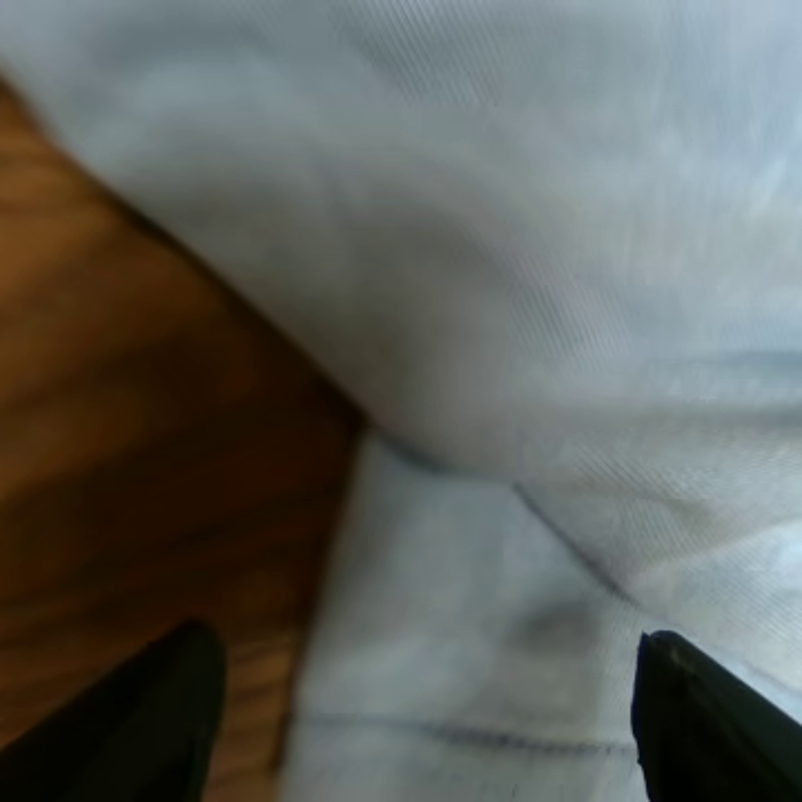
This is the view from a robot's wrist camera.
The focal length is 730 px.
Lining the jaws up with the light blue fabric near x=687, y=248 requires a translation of 4.0 cm to the right and 4.4 cm up.
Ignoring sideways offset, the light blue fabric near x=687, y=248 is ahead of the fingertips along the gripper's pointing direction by 4.1 cm.
